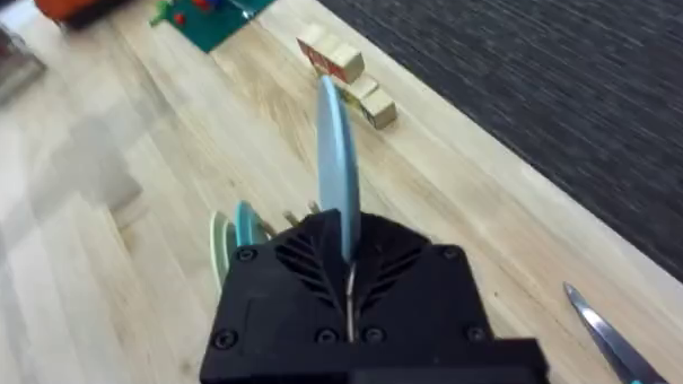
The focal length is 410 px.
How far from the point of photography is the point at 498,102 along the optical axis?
59.67 inches

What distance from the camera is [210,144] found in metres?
0.544

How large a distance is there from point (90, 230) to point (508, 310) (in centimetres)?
49.2

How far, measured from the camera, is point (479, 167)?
441 mm

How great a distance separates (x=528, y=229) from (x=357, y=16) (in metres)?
1.786

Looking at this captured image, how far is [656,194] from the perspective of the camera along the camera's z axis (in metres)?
1.232

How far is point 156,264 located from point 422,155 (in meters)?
0.328

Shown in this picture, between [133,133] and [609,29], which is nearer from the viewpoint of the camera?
[133,133]

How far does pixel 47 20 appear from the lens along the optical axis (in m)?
0.788

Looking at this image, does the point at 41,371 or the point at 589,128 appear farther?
the point at 589,128

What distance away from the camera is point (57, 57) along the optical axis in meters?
0.723

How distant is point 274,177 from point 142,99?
0.903 ft

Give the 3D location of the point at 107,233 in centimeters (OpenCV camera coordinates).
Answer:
(-28.9, 5.1, 51.3)

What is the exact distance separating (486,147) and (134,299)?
0.423 m

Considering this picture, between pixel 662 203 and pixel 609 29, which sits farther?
pixel 609 29

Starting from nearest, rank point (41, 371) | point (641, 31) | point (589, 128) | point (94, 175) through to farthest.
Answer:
point (41, 371) < point (94, 175) < point (589, 128) < point (641, 31)

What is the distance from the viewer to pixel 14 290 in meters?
0.505

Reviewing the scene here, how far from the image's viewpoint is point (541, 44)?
1.584 meters

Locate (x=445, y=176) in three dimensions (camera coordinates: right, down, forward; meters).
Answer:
(0.112, -0.016, 0.444)

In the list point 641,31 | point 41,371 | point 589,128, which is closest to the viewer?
point 41,371

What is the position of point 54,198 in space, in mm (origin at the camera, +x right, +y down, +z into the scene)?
(-388, 8, 562)

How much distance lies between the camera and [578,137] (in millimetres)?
1373

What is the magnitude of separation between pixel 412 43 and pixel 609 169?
0.915 meters
